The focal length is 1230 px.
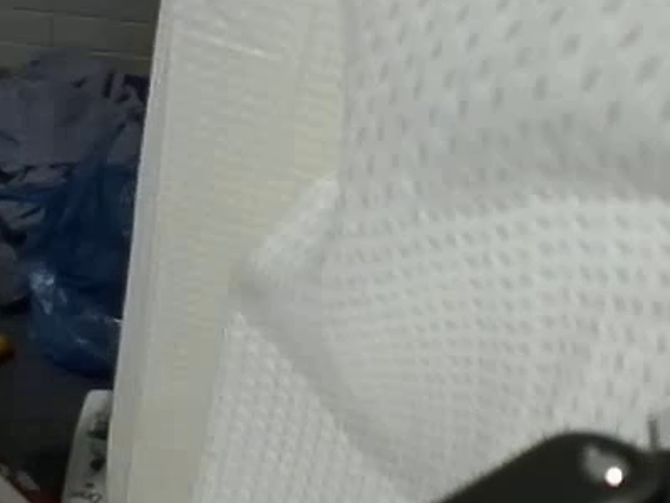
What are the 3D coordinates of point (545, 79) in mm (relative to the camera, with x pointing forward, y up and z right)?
(199, 28, 34)

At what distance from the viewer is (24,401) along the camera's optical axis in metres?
1.748

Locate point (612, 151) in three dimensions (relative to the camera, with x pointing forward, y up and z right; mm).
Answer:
(187, 16, 43)

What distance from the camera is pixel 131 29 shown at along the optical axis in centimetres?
206.3

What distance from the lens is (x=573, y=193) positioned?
0.652ft

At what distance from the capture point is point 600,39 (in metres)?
0.186

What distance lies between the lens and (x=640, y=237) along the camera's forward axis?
18.5 centimetres

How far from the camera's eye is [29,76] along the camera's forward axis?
205.1cm

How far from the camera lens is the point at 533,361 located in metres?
0.215

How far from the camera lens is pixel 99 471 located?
5.416 ft

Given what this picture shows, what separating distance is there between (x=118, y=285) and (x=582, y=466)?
1629 millimetres

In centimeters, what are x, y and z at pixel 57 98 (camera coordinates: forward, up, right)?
(199.6, 23.6, -41.4)

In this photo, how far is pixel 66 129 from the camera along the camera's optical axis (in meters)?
1.951
